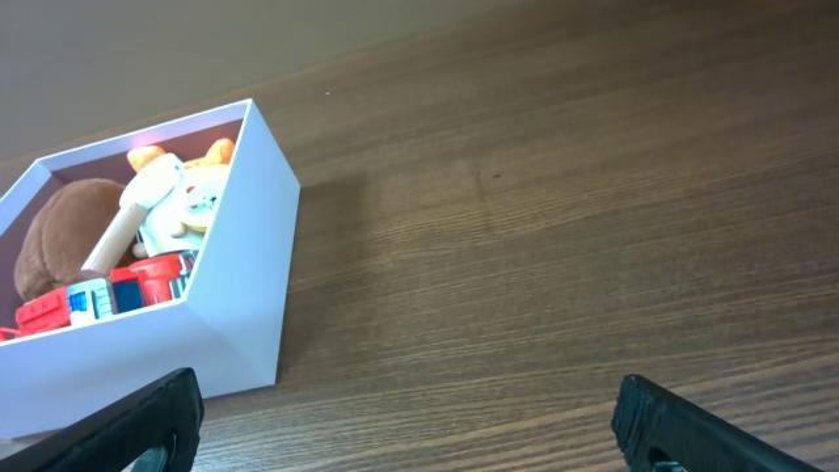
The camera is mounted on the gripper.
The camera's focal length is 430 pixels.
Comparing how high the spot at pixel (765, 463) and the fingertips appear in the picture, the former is lower.
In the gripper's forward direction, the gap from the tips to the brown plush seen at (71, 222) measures 0.184 m.
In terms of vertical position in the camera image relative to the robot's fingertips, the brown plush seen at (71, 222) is further up.
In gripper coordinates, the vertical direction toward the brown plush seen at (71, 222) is down.
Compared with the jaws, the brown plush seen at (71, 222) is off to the left.
